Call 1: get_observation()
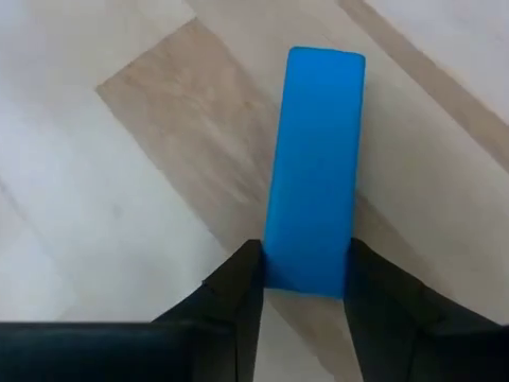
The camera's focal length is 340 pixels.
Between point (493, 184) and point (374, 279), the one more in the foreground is point (374, 279).
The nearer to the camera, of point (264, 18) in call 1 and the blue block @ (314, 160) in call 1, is the blue block @ (314, 160) in call 1.
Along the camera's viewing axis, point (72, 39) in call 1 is 11.4 centimeters out.
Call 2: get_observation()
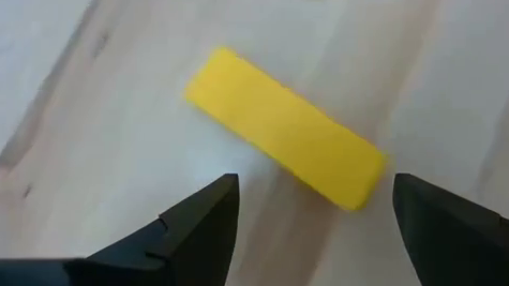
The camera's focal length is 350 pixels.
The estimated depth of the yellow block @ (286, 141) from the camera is 12.3 centimeters.
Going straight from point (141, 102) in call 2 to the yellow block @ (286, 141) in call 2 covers 6.3 centimeters.
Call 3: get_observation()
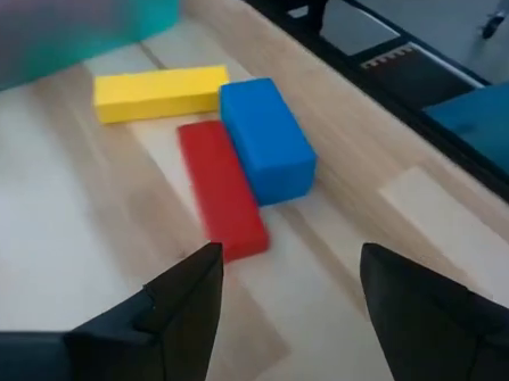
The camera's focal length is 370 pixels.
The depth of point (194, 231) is 17.2 centimeters.
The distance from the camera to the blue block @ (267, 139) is 17.2 centimeters.
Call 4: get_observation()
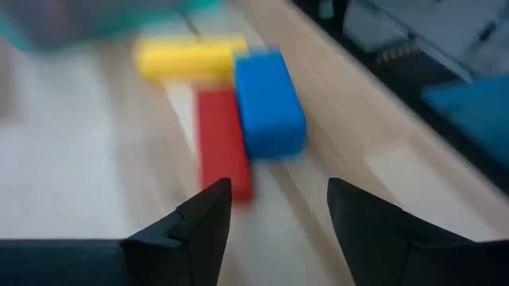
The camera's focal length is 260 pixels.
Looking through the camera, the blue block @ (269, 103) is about 13.6 centimeters away.
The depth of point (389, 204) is 7.9 centimeters.
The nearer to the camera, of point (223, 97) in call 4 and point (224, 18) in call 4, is point (223, 97) in call 4.
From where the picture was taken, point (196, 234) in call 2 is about 7.1 centimeters away.
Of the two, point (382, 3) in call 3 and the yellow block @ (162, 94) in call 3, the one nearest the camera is the yellow block @ (162, 94) in call 3.
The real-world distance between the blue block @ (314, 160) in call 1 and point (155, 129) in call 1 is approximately 5.2 centimeters.
